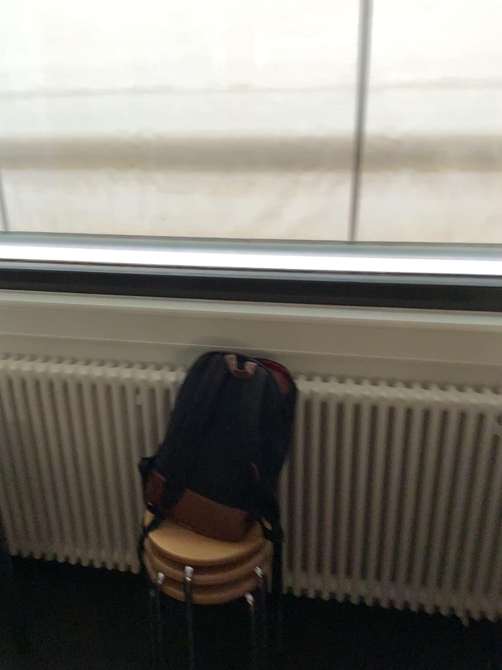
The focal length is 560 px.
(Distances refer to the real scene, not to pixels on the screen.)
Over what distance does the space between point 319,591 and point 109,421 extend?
2.89 ft

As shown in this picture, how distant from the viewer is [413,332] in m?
1.49

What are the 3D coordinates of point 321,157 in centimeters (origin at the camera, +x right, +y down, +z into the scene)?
(21, -50, 165)

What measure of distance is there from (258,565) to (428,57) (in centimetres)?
144

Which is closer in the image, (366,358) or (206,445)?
(206,445)

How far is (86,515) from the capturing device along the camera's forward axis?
1.88 m

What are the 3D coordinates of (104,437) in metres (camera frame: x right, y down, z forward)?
(-0.45, 0.34, 1.74)

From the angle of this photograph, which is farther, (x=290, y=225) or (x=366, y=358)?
(x=290, y=225)

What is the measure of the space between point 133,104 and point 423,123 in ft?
2.84

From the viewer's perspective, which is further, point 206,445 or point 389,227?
point 389,227

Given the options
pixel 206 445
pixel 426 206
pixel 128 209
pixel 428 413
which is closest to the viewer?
pixel 206 445

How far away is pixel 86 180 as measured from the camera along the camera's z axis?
1.83m

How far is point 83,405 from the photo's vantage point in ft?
5.62

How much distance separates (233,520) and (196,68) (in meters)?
1.27

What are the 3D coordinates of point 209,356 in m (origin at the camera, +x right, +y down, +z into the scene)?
(-0.11, 0.07, 1.46)

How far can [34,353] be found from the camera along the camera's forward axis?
181 cm

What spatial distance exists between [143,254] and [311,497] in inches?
36.5

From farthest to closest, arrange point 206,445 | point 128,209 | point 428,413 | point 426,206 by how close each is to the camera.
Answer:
1. point 128,209
2. point 426,206
3. point 428,413
4. point 206,445

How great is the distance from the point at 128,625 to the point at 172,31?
1835 millimetres

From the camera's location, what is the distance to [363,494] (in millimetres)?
1694

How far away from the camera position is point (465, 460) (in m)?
1.58

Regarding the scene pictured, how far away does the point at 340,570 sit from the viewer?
70.3 inches

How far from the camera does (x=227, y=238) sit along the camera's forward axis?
70.7 inches
